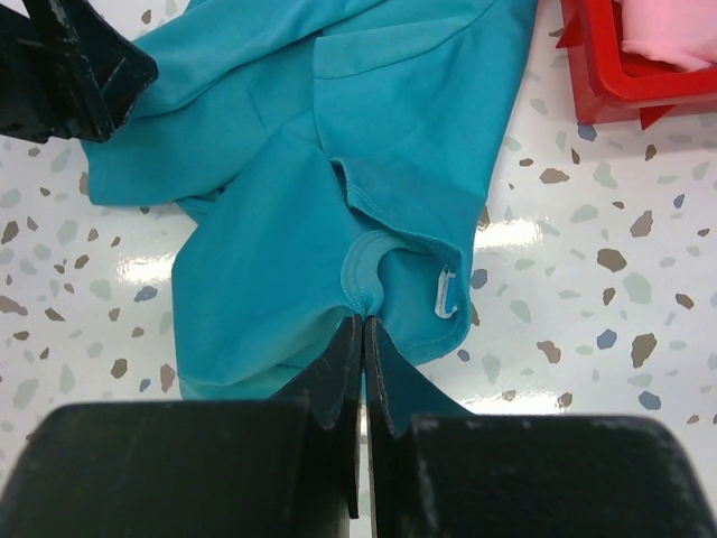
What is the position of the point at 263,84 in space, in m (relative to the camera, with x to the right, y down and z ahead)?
(-0.078, -0.144, 0.331)

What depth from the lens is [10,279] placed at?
13.84 inches

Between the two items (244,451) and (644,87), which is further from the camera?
(644,87)

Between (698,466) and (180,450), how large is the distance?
0.382 m

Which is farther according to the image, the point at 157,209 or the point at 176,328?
the point at 157,209

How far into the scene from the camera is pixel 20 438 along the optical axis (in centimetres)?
34.0

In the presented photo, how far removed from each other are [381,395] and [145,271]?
31.6cm

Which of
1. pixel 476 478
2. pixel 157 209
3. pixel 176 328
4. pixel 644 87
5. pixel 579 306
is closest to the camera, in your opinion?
pixel 476 478

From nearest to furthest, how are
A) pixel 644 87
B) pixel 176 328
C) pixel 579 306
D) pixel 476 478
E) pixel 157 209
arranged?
pixel 476 478, pixel 644 87, pixel 176 328, pixel 579 306, pixel 157 209

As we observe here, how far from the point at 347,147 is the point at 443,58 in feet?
0.320

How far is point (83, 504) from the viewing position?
29 millimetres

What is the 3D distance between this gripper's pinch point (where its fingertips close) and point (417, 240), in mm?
124

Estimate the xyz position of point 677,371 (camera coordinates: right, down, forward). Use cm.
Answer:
(21.9, 6.7, 30.7)

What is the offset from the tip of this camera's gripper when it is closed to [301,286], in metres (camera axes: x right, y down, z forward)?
(-0.037, -0.012, 0.107)

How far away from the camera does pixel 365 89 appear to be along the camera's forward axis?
1.052 ft

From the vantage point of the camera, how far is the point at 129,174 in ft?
1.093

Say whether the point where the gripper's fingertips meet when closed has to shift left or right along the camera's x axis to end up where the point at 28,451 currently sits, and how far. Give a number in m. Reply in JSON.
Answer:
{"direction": "left", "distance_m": 0.024}

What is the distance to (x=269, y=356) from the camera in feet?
0.810

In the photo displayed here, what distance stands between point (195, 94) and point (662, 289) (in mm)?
369

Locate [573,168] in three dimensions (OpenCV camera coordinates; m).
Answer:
(0.152, -0.079, 0.324)

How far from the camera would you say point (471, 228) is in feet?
0.982

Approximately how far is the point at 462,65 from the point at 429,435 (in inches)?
13.35

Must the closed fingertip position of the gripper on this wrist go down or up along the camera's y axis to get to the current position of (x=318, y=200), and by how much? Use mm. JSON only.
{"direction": "up", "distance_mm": 66}

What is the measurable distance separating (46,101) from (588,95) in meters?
0.324

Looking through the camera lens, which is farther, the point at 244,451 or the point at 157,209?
the point at 157,209

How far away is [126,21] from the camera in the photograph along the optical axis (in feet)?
1.184

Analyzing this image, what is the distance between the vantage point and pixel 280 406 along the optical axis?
3.4 cm
